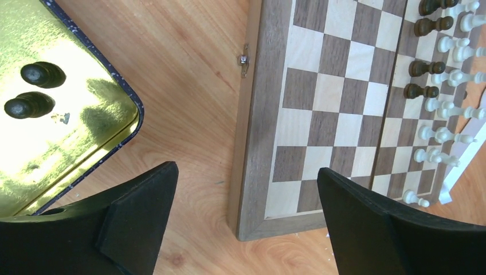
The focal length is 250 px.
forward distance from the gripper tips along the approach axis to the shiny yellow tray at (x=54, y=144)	1.3 centimetres
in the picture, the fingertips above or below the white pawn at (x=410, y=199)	above
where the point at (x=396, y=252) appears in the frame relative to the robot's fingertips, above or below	below
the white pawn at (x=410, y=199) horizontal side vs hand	right
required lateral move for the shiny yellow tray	left
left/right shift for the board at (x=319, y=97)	right: 5.9 centimetres
